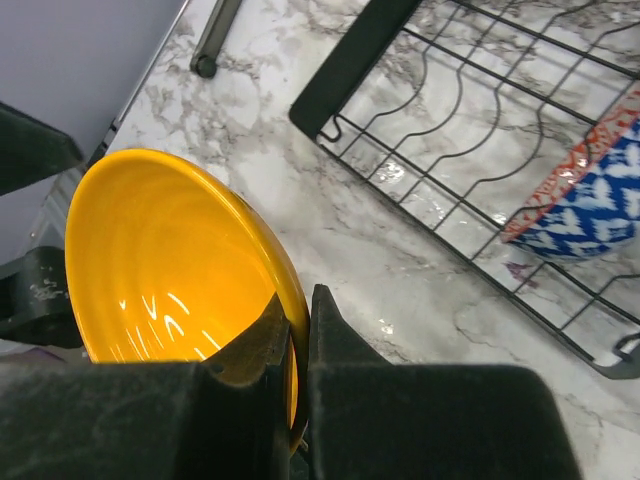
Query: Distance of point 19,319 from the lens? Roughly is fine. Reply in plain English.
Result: Point 19,319 lies at roughly 13 in from the camera.
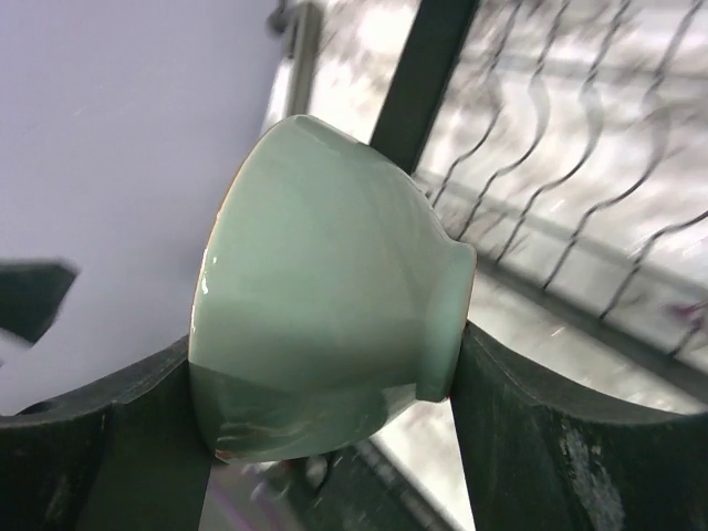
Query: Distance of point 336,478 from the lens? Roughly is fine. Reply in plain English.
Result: Point 336,478 lies at roughly 17 in from the camera.
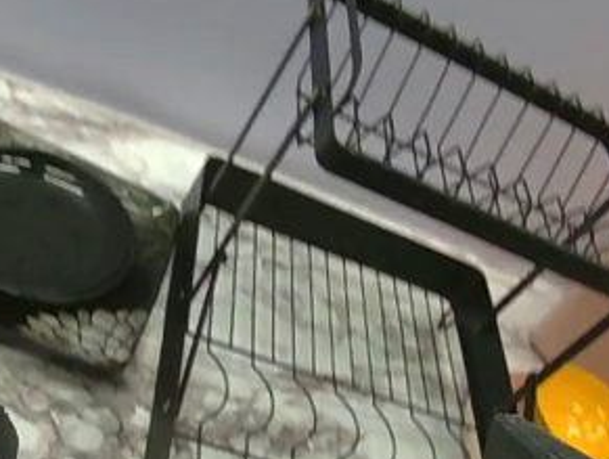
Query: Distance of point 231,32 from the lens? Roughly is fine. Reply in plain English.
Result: Point 231,32 lies at roughly 29 in from the camera.
